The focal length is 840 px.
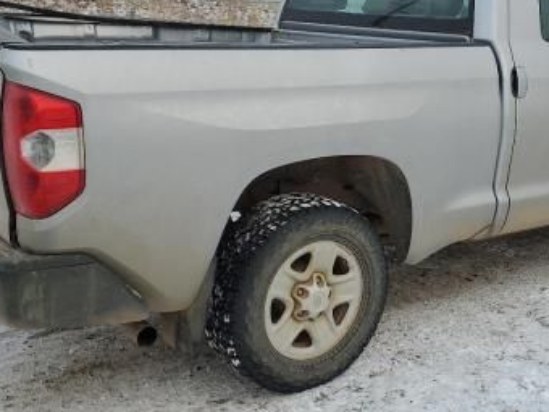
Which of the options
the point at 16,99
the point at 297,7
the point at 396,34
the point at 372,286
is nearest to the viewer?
the point at 16,99

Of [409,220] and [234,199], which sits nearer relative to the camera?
[234,199]

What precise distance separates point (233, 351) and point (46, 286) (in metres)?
0.77

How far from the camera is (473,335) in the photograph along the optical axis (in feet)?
12.7

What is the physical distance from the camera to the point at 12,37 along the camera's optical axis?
2.79 metres

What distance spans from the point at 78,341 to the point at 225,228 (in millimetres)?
1063

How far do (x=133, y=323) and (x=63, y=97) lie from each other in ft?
3.47

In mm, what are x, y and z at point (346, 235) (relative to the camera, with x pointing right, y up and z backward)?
(284, -114, -3281)

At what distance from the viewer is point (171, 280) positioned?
2.95 meters

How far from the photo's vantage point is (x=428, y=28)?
399 centimetres

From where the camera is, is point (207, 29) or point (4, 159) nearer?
point (4, 159)

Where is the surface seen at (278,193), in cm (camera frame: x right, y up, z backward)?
(2, 5, -350)

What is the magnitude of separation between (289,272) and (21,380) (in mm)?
1182

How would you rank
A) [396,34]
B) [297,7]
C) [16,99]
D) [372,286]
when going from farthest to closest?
[297,7] → [396,34] → [372,286] → [16,99]

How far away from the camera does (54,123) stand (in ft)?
8.44

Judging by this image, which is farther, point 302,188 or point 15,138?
point 302,188

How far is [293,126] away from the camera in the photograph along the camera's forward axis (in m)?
3.07

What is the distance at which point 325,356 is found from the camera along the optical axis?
3.36m

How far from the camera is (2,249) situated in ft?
9.03

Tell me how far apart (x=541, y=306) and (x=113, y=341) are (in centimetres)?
213

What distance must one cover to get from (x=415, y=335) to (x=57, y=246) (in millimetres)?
1852

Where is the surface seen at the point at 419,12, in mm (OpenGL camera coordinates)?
(715, 959, -4077)

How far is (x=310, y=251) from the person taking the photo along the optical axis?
3.22 m
